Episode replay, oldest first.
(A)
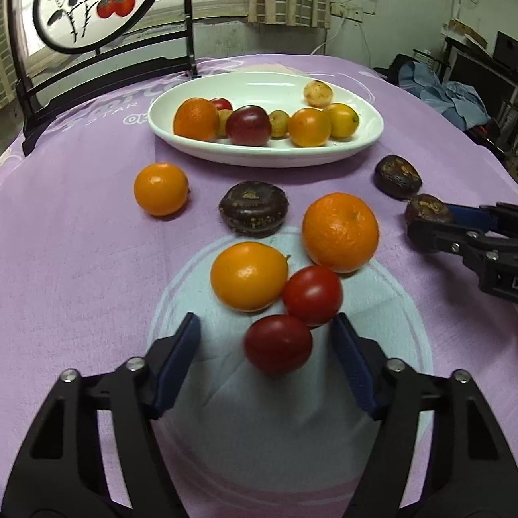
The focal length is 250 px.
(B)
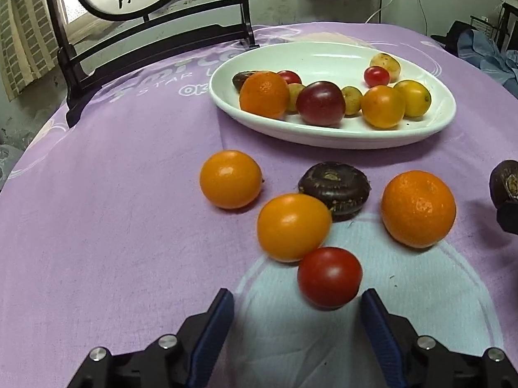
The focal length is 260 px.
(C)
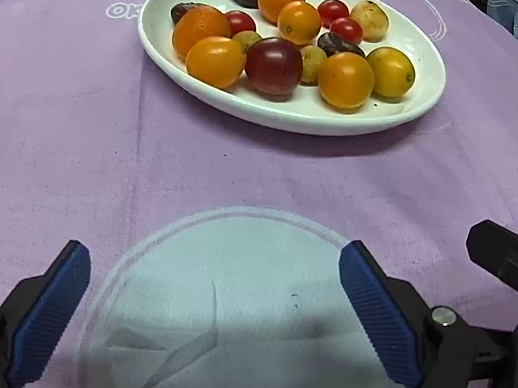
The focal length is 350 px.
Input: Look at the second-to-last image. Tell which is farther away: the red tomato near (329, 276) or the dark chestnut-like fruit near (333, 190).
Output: The dark chestnut-like fruit is the more distant one.
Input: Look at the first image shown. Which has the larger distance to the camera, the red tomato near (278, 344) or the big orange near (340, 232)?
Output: The big orange is further away.
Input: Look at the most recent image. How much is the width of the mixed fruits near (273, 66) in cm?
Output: About 3.7 cm across.
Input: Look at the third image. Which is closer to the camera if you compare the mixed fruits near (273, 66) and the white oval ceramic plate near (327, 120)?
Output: The white oval ceramic plate, by the look of it.
